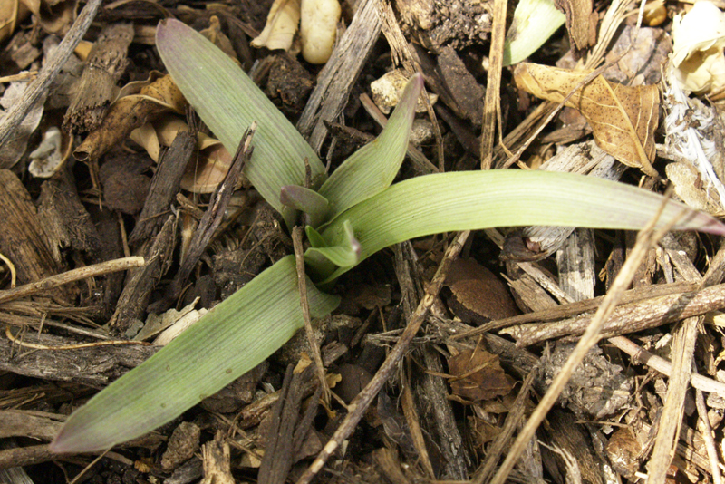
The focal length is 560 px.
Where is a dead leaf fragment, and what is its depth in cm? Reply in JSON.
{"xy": [603, 110], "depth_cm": 17.5}
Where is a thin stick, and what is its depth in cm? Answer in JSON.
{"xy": [306, 313], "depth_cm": 14.9}
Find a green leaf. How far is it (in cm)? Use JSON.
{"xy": [195, 362], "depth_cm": 14.1}
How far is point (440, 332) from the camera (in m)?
0.167
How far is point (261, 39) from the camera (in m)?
0.199
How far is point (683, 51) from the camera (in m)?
0.179
